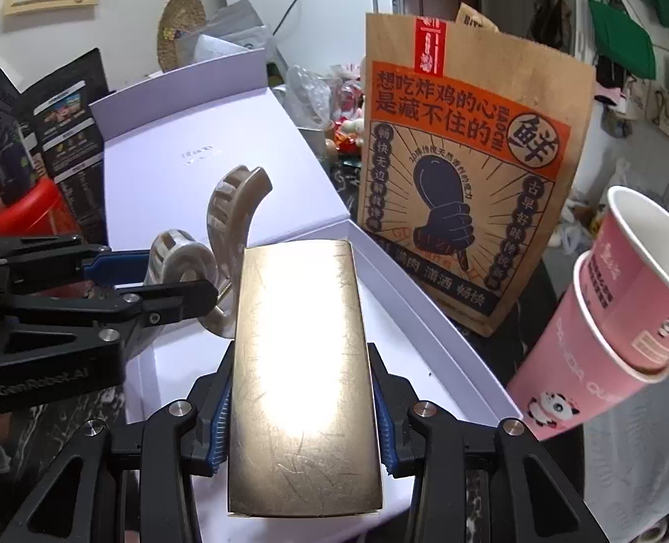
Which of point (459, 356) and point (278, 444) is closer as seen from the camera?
point (278, 444)

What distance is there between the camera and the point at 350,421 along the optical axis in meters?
0.082

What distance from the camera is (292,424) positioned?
8.1 centimetres

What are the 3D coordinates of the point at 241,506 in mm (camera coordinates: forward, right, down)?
(64, -24, 66)

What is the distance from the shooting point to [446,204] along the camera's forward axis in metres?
0.211

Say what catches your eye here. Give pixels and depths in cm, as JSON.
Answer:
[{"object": "black carton", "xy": [65, 127], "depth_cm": 23.9}, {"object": "flat gold rectangular box", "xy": [305, 377], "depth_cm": 9.0}]

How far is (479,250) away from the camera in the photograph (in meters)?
0.210

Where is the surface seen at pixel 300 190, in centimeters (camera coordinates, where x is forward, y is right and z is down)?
(28.1, -3.2, -7.6)

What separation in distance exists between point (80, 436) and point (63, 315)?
45 mm

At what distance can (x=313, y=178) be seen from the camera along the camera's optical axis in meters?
0.289

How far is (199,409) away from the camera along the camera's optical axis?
77mm

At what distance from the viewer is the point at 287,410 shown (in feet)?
0.273

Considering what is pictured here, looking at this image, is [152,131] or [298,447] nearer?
[298,447]

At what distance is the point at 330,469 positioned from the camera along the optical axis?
7.3 cm

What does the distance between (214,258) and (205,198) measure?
0.145 meters

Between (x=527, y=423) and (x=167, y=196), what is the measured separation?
0.352 meters

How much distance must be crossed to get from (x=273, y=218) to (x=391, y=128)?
128 millimetres

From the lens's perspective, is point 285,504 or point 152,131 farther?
point 152,131
